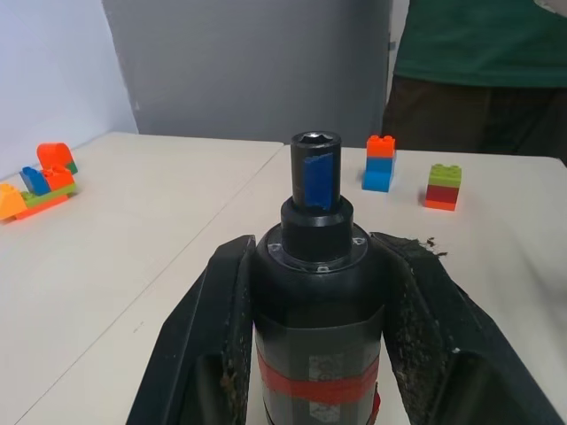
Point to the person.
(479, 71)
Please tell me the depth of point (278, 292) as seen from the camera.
0.077 meters
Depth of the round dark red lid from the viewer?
round dark red lid not visible
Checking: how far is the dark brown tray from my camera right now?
not in this picture
